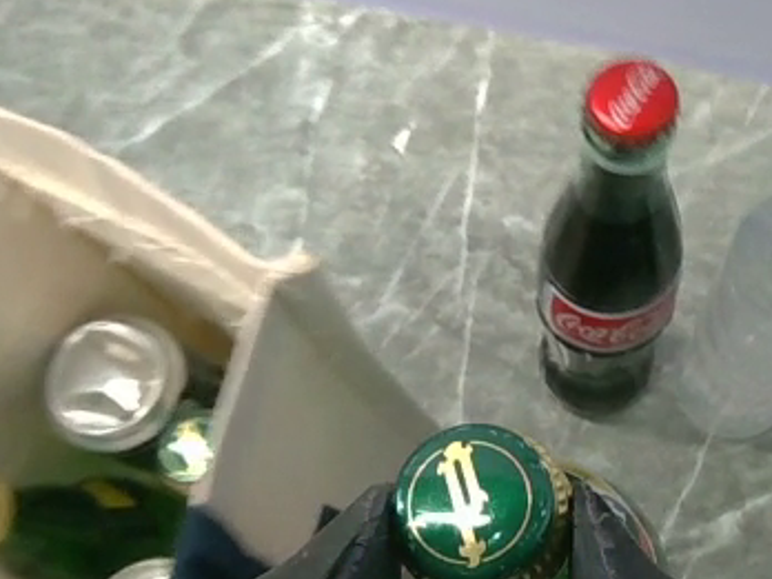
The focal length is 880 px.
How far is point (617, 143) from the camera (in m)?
0.248
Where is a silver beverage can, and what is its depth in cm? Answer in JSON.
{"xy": [114, 382], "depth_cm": 33.0}
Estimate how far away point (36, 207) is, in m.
0.301
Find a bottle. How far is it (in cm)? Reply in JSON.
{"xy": [613, 251], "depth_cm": 30.4}
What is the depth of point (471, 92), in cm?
53.6
